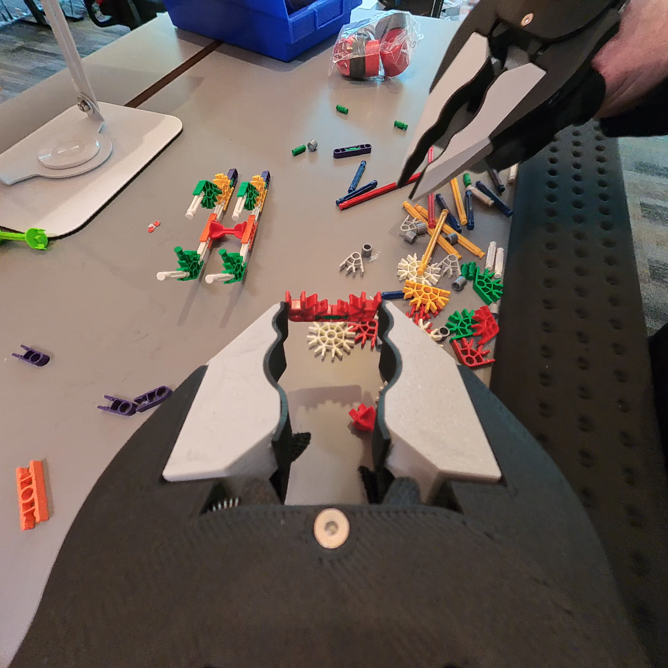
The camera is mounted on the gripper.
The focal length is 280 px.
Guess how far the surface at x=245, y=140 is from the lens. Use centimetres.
34.9 centimetres
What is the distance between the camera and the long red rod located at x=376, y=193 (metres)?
0.298 metres
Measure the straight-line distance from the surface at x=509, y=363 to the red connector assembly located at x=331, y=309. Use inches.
5.5 inches
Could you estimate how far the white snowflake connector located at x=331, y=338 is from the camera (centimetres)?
22.3 centimetres
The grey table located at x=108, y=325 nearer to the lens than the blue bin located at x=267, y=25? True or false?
True
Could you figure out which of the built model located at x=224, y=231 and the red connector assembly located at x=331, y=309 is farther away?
The built model
